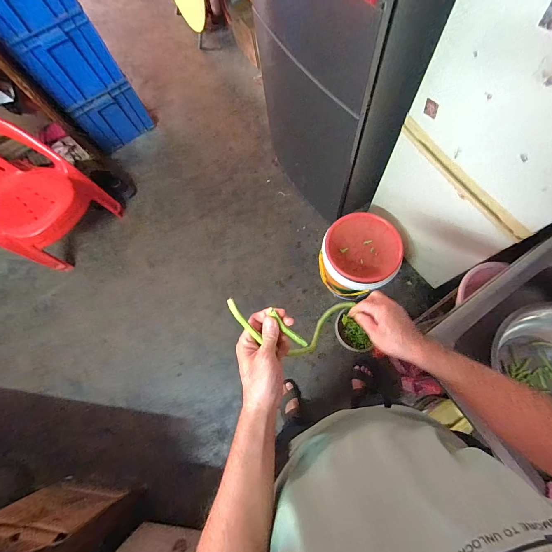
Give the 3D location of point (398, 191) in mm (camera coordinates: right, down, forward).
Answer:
(517, -352, 1169)

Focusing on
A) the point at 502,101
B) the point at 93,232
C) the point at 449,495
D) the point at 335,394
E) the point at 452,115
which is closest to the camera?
the point at 449,495

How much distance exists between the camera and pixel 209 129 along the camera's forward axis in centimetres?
189.6

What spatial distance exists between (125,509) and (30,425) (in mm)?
599

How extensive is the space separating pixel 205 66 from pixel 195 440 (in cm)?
239.3

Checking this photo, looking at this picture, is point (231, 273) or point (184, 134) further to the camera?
point (184, 134)

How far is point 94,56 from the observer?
1485mm

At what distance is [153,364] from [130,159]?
126.8cm

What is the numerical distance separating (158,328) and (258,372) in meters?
1.307

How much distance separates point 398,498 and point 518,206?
836 mm

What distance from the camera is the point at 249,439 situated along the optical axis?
37.8cm

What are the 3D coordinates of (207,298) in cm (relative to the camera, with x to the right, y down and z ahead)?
(-34.6, 11.2, 156.2)

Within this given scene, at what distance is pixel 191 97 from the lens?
6.579 feet

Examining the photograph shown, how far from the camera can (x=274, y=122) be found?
154.0 centimetres

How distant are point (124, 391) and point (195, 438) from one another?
1.436 ft

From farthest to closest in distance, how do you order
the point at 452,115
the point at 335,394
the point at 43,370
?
the point at 43,370 > the point at 335,394 > the point at 452,115

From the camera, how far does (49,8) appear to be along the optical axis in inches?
49.81

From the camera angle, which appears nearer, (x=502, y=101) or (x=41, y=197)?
(x=502, y=101)

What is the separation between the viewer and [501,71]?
587 millimetres

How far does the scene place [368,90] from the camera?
78.9 cm

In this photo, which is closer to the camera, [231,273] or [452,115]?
[452,115]

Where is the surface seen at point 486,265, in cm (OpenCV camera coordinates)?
(73.3, -3.8, 95.2)

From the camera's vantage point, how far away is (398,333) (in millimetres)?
452
